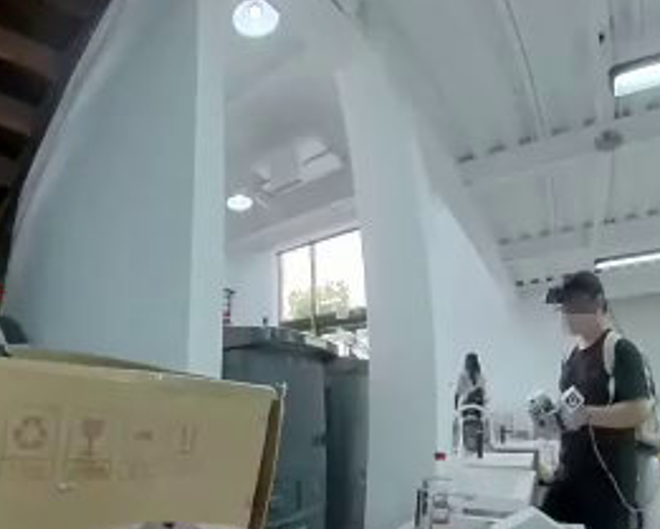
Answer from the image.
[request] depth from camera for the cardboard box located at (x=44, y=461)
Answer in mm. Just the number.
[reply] 242
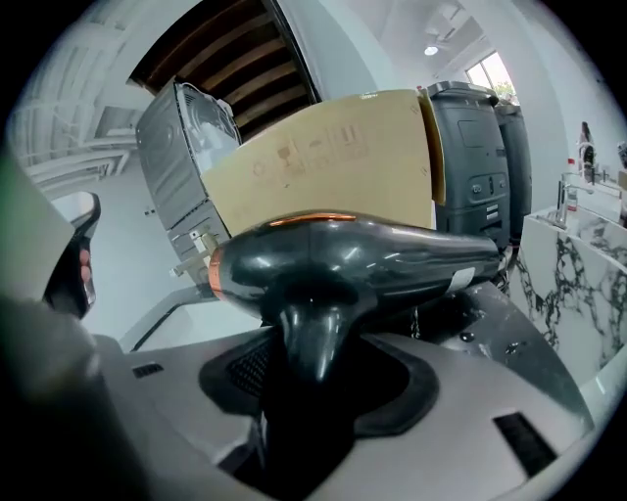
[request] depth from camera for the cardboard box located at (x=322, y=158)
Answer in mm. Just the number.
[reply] 245
